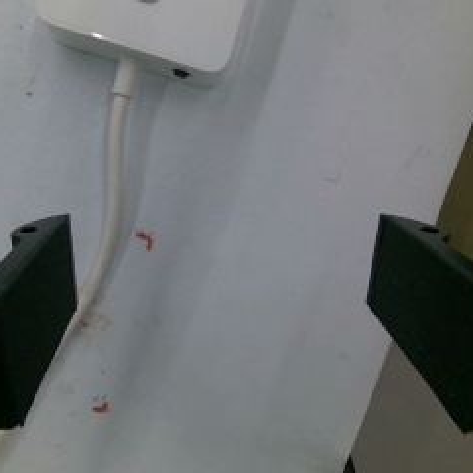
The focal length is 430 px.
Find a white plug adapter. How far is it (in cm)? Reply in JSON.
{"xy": [178, 34], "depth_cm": 18.2}
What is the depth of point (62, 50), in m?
0.21
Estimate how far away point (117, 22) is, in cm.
18.0
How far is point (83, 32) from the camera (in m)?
0.18
